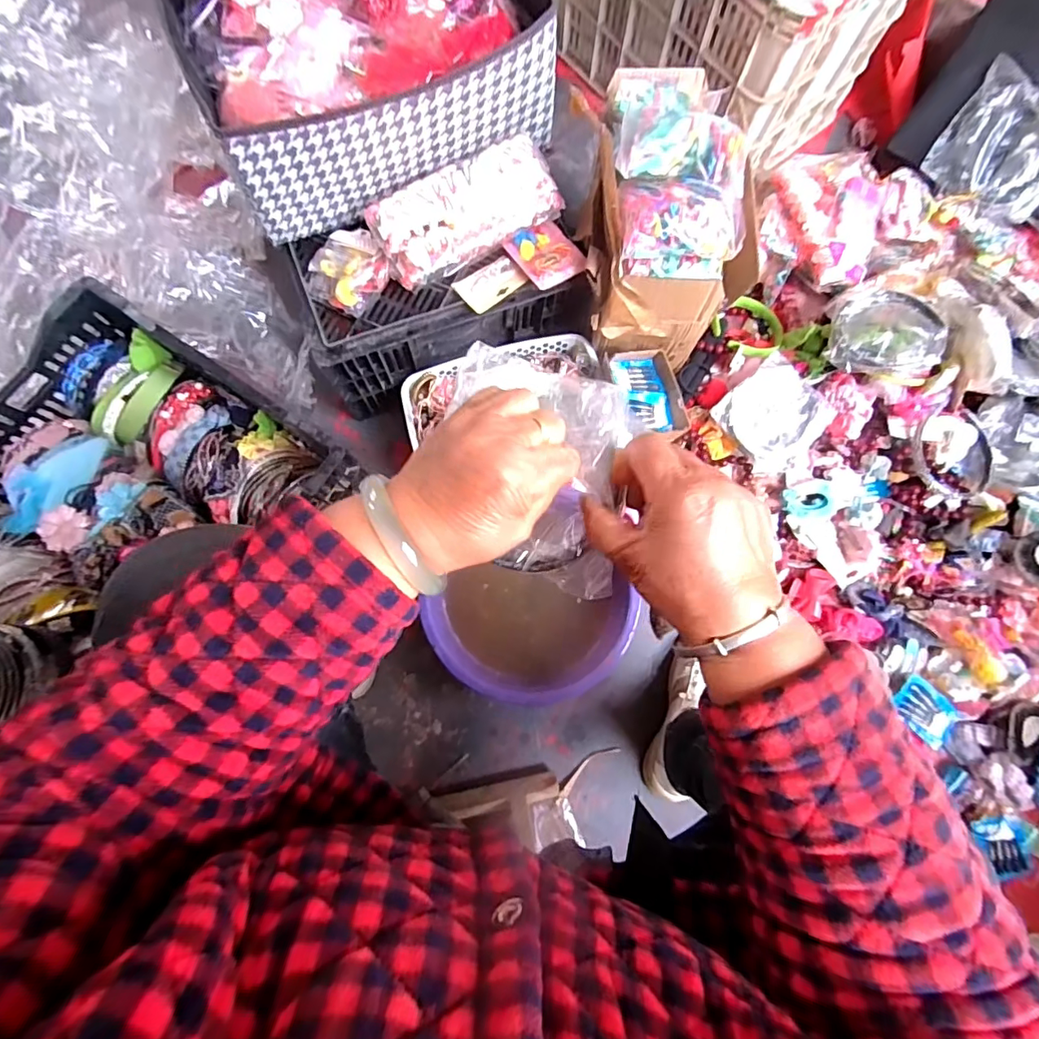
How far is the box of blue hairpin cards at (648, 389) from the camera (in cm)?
74.2
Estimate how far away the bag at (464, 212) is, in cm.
64.7
